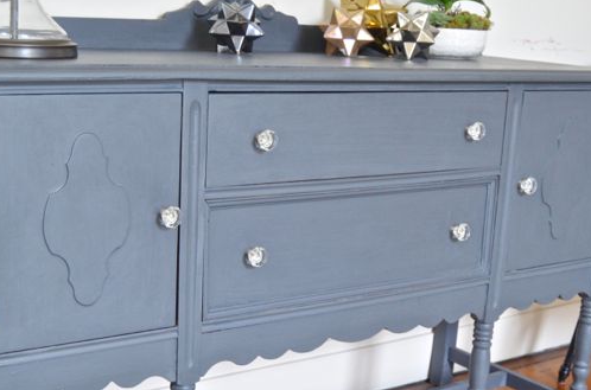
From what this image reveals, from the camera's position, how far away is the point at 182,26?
218 cm

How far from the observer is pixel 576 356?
251 cm

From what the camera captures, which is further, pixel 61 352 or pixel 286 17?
pixel 286 17

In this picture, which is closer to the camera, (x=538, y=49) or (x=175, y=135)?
(x=175, y=135)

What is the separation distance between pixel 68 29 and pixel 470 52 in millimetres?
963

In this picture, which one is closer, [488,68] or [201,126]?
[201,126]

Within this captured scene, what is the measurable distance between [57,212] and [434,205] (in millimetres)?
833

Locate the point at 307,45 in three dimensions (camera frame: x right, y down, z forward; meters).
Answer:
(0.03, -0.36, 2.40)

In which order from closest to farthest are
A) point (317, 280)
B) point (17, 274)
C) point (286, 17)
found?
1. point (17, 274)
2. point (317, 280)
3. point (286, 17)

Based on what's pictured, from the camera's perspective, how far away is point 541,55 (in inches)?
117

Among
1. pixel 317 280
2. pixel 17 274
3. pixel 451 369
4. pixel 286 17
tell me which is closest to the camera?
pixel 17 274

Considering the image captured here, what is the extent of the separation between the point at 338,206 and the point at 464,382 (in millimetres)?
970

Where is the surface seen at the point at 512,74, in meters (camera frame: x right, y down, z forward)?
(0.45, -0.25, 2.09)

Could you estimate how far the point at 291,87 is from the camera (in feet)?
5.86

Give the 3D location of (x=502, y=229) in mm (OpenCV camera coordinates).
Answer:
(456, 76, 2194)

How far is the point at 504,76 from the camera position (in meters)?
2.08

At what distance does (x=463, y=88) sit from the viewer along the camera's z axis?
2038mm

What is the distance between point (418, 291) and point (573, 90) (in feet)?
1.95

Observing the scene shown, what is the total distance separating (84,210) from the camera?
1.59 metres

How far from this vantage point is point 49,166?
154 cm

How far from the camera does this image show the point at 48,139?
153 centimetres

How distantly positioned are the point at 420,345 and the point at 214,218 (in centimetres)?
129

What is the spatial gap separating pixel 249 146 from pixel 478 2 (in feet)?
3.37
